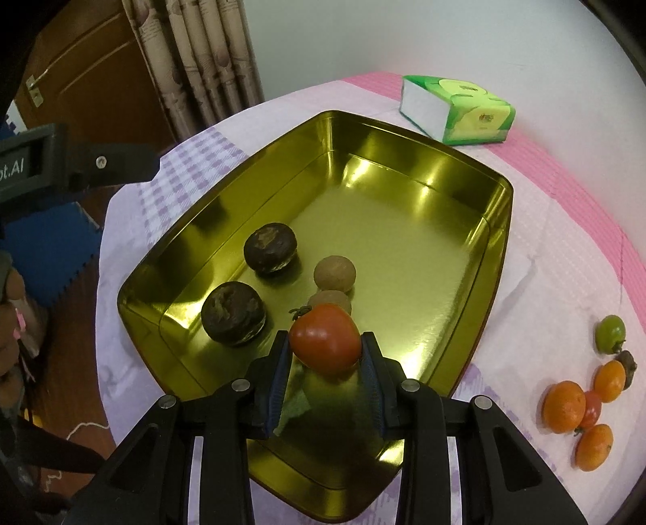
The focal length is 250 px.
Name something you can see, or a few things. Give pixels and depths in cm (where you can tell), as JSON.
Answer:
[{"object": "green tomato", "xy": [610, 333]}, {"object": "gold tin", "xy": [464, 226], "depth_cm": 17.9}, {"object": "red tomato", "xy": [325, 337], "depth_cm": 10.2}, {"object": "cloth", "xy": [545, 290]}]

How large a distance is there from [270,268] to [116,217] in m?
0.255

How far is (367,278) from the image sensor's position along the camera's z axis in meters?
0.164

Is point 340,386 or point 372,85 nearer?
point 340,386

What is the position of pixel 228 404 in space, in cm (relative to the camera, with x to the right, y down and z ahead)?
(-2.9, 4.0, 6.5)

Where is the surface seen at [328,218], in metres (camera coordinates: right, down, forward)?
(0.004, -0.044, 0.191)

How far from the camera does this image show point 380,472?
0.344 feet

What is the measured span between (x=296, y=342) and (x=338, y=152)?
0.646 feet

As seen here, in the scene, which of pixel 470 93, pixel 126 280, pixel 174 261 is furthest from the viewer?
pixel 470 93

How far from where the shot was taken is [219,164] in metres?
0.245

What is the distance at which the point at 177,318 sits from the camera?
159mm

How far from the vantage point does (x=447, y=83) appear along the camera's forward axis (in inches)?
8.24

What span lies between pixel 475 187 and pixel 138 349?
25.4 cm

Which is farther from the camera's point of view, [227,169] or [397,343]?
[227,169]

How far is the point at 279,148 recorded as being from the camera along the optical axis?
178mm

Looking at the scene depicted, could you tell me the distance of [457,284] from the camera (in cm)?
15.7

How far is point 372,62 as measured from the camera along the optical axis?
412 millimetres

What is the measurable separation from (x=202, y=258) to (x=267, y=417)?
0.464ft
